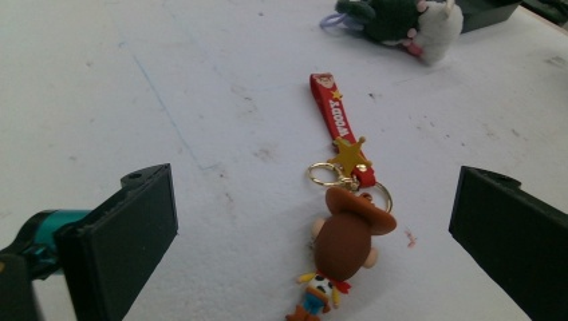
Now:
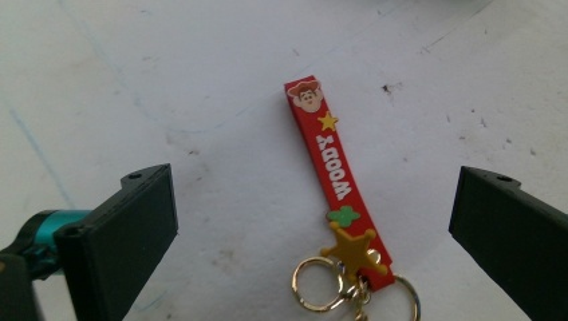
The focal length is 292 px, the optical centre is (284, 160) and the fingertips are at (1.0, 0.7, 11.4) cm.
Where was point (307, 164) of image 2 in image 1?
[320, 118]
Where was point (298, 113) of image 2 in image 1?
[318, 87]
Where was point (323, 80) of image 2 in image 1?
[335, 76]
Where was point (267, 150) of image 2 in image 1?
[295, 107]
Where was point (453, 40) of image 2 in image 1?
[413, 83]
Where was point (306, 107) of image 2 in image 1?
[324, 85]
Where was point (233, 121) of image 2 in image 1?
[275, 89]
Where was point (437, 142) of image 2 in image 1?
[403, 126]
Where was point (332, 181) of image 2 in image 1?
[337, 126]
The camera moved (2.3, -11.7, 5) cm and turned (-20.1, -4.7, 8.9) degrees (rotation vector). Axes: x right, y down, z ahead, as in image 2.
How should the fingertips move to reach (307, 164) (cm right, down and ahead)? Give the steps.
Same point in image 1: (320, 118)
Lens distortion: small
Without the rotation = (320, 118) rotated by (20.1, 4.7, -8.9) degrees = (334, -6)
Shift in y = -6 - 164 = -170 px
Pixels from centre = -6 - 160 = -166 px
Depth = (focal length × move down - pixels from centre × move ahead) / shift = (292 × (-11.7) - (-166) × 5) / (-170) = (-3416.4 - (-830)) / (-170) = -2586.4 / (-170) = 15.2 cm
Right of the camera = (x - centre x) × depth / focal length = (307 - 284) × 15.2 / 292 = 1.2 cm
Down from the camera = (y - centre y) × depth / focal length = (164 - 160) × 15.2 / 292 = 0.2 cm
Offset = (right, down, depth) - fingertips = (1.2, 0.2, 15.2) - (1.0, 0.7, 11.4) = (0.2, -0.5, 3.8) cm
Between the fingers? no
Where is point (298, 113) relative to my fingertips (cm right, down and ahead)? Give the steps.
Same point in image 1: (318, 87)
Lens distortion: small
Without the rotation = (318, 87) rotated by (20.1, 4.7, -8.9) degrees = (328, -47)
Shift in y = -47 - 113 = -160 px
Pixels from centre = -47 - 160 = -207 px
Depth = (focal length × move down - pixels from centre × move ahead) / shift = (292 × (-11.7) - (-207) × 5) / (-160) = (-3416.4 - (-1035)) / (-160) = -2381.4 / (-160) = 14.9 cm
Right of the camera = (x - centre x) × depth / focal length = (298 - 284) × 14.9 / 292 = 0.7 cm
Down from the camera = (y - centre y) × depth / focal length = (113 - 160) × 14.9 / 292 = -2.4 cm
Offset = (right, down, depth) - fingertips = (0.7, -2.4, 14.9) - (1.0, 0.7, 11.4) = (-0.3, -3.1, 3.5) cm
Between the fingers? no
